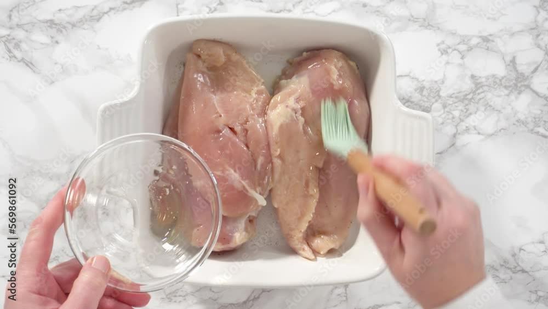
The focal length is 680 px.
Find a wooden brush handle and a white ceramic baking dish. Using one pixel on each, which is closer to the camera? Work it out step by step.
Wooden brush handle: pixel (393, 193), depth ≈ 50.2 cm
White ceramic baking dish: pixel (269, 63), depth ≈ 67.0 cm
Comparison: 50.2 < 67.0
Closer: wooden brush handle
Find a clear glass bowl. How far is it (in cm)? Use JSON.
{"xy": [143, 210], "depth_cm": 60.9}
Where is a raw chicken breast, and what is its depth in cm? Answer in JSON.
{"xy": [223, 140], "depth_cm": 63.7}
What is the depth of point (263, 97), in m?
0.655
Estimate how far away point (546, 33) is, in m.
0.693
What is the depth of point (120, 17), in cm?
67.4
